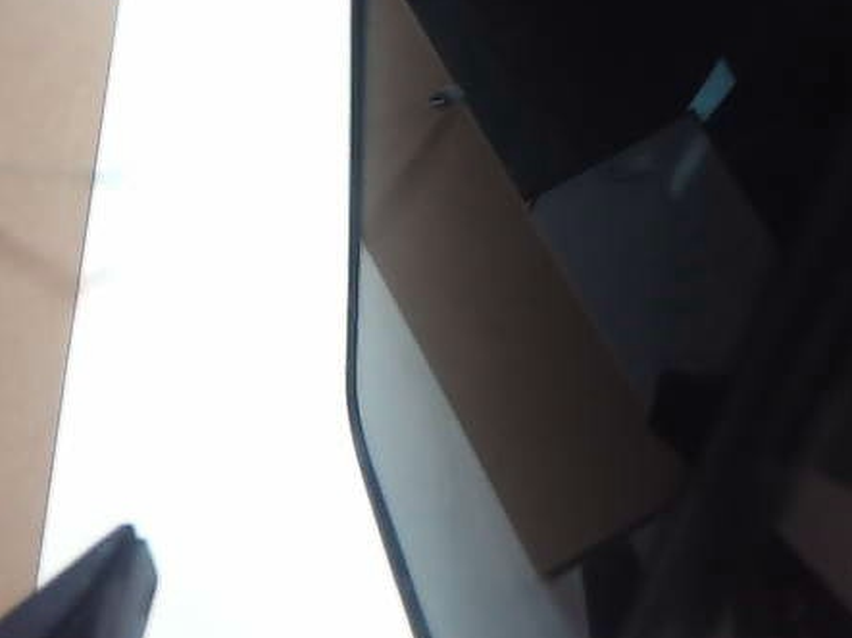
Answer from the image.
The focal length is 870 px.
**Question:** Looking at the image, how far left or right of the fingertips is the cardboard box located at <10, 29> in mm? A rough figure will do.
**Answer:** left by 203

**Question:** What's the approach distance from the fingertips to the cardboard box located at <10, 29> in mm? A rough figure will do.
**Answer:** 269

